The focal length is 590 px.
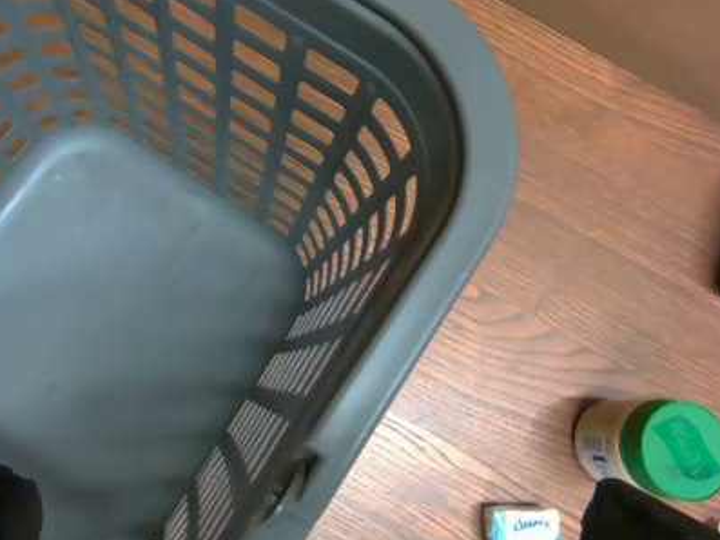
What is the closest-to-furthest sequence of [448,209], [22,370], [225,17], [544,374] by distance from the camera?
1. [448,209]
2. [225,17]
3. [22,370]
4. [544,374]

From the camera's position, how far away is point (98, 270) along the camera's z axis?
1.343 feet

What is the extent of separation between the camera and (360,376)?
0.173 metres

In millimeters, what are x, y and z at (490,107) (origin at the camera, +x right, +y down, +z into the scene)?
(42, -53, 199)

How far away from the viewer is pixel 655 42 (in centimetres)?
54.3

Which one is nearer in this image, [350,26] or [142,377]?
[350,26]

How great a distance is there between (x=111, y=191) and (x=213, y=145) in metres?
0.108

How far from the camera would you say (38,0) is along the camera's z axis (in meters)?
0.294

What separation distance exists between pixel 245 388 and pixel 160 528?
4.25 inches

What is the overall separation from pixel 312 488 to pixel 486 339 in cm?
34.0

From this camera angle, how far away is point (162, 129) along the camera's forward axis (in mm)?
384

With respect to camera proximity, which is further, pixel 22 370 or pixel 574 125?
pixel 574 125

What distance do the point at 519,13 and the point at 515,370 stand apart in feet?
1.066

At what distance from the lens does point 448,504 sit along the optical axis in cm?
44.9

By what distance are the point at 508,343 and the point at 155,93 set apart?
32.5 centimetres

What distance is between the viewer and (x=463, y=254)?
0.614ft

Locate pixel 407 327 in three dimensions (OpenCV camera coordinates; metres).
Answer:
(0.014, 0.017, 0.179)

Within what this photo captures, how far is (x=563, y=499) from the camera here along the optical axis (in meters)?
0.466

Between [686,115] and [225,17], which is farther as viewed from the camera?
[686,115]

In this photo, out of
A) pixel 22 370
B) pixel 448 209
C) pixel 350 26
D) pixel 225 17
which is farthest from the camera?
pixel 22 370

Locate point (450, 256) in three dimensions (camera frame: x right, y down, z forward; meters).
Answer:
(0.028, -0.004, 0.186)

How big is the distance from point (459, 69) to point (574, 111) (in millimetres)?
387

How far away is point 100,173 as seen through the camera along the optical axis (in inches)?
16.63
